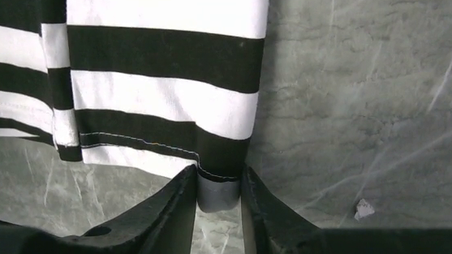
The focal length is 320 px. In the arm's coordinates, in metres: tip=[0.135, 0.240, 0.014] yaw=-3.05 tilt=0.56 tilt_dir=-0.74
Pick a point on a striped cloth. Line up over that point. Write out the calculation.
Striped cloth: pixel (119, 59)
Going straight down, the gripper lands at: (218, 175)
Gap right in the picture ≈ -0.044 m
Gap up in the picture ≈ 0.051 m
Picture right, in the arm's axes = (cos(yaw), sin(yaw)) = (cos(-3.05), sin(-3.05)) = (-0.996, -0.091)
Picture up, in the arm's axes = (-sin(yaw), cos(yaw)) = (0.091, -0.996)
Move = gap right * picture right + gap up * picture up = -0.044 * (-0.996, -0.091) + 0.051 * (0.091, -0.996) = (0.048, -0.047) m
New position = tip + move = (0.135, 0.240) + (0.048, -0.047) = (0.183, 0.193) m
Distance to move = sqrt(0.048^2 + (-0.047)^2) = 0.067 m
Lined up already (within 0.02 m)? 0.067 >= 0.02, so no
